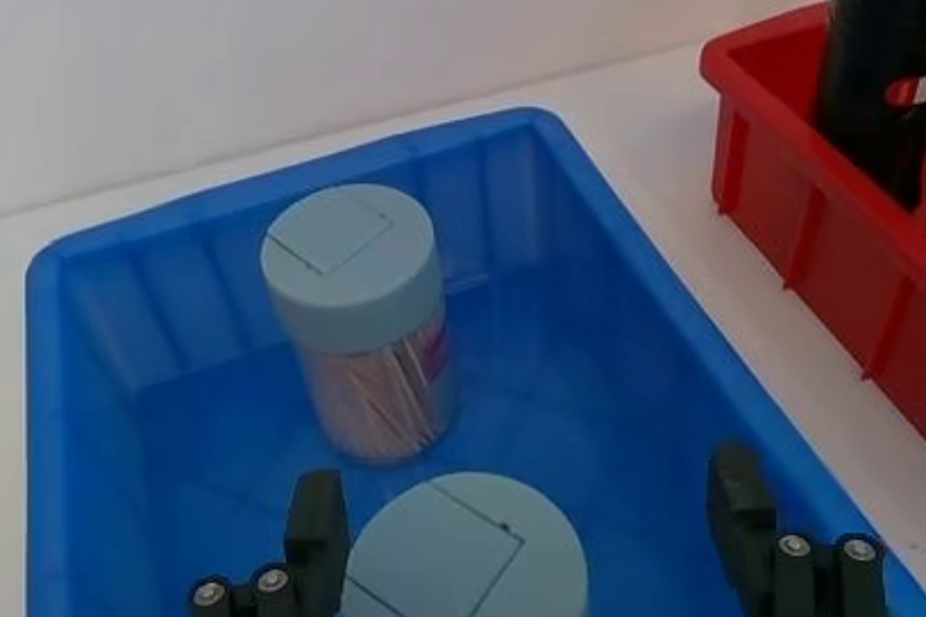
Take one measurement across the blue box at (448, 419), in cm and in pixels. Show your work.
Actual span ≈ 17.6 cm
Endpoints: (29, 465), (758, 386)
Apparent span = sqrt((758 - 29)^2 + (465 - 386)^2) = 733 px
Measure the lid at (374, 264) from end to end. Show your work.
Actual span ≈ 4.5 cm
Endpoints: (266, 283), (437, 254)
Apparent span = sqrt((437 - 266)^2 + (283 - 254)^2) = 173 px
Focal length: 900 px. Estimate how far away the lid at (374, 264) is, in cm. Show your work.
Distance = focal length * actual span / apparent span = 900 * 4.5 / 173 = 23.4 cm
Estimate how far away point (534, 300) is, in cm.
32.9
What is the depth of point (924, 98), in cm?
27.6
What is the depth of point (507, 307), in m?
0.329
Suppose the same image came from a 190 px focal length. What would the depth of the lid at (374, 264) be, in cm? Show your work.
Distance = focal length * actual span / apparent span = 190 * 4.5 / 173 = 4.9 cm
